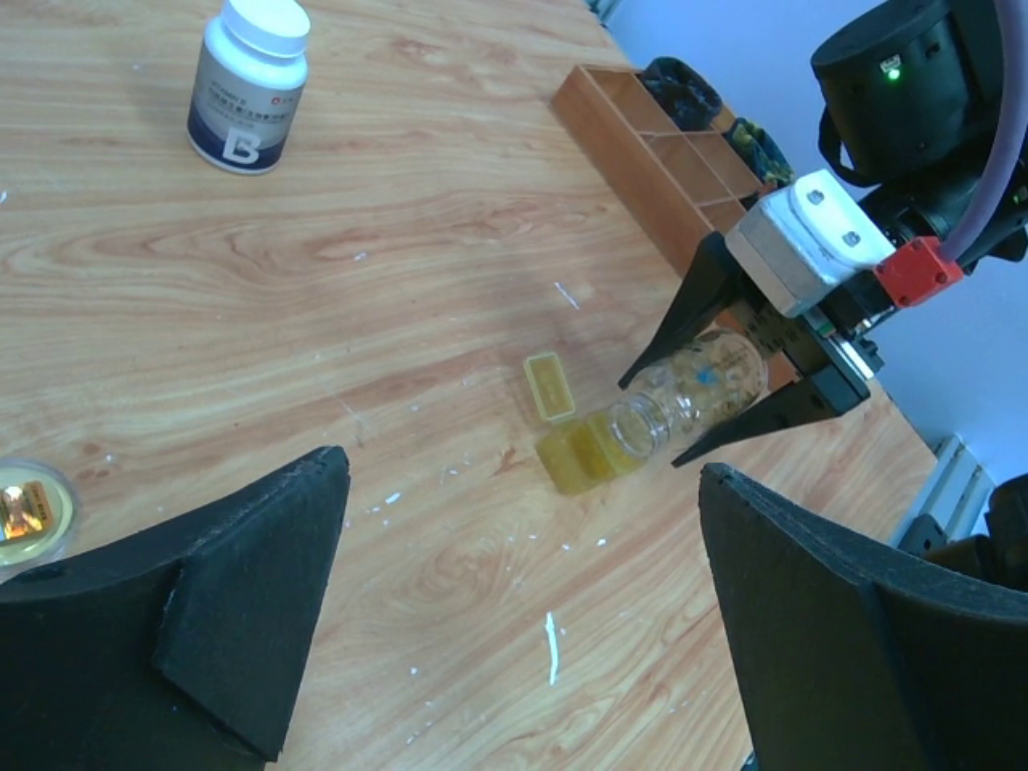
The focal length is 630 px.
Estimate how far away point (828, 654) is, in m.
0.084
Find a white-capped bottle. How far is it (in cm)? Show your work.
Location: (251, 73)
Edges: (198, 74), (300, 93)
Apparent size = √((300 - 198)² + (93 - 74)²) = 104 px
Actual size ≈ 5.0 cm
Distance = focal length × actual size / apparent size = 630 × 5.0 / 104 = 30.3 cm
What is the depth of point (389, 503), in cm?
30.1
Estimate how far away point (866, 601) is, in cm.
7.5
